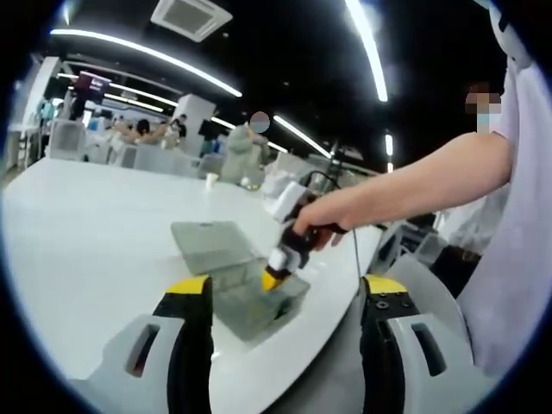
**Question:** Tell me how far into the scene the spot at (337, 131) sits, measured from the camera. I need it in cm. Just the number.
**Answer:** 471.9

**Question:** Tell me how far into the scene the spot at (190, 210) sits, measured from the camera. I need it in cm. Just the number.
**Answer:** 60.5

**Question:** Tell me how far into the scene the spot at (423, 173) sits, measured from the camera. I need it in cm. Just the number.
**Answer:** 16.5

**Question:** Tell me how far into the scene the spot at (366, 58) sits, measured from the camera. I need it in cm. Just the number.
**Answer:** 189.5

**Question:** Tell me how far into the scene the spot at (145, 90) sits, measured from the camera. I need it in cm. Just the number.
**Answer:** 360.0

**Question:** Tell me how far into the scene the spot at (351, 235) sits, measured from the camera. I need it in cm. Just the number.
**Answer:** 103.5

